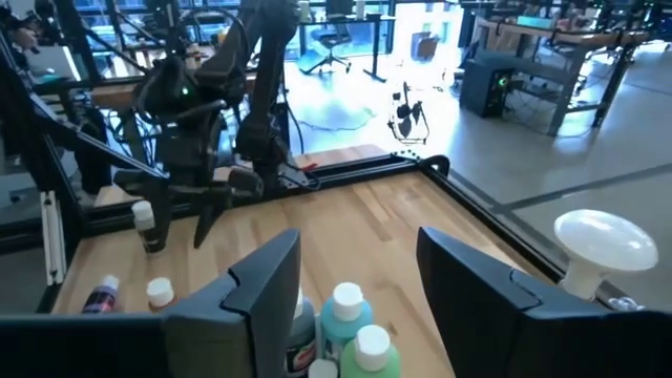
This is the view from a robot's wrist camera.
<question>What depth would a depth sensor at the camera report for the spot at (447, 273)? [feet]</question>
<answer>0.3 ft.</answer>
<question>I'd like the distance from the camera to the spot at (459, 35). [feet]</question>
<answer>15.7 ft.</answer>
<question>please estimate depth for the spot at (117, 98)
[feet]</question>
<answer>4.7 ft.</answer>
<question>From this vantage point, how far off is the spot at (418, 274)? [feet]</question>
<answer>1.8 ft.</answer>
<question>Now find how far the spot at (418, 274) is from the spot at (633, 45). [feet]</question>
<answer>12.1 ft.</answer>
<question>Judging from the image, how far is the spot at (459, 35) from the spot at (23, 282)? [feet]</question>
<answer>17.4 ft.</answer>
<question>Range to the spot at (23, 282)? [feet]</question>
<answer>1.8 ft.</answer>
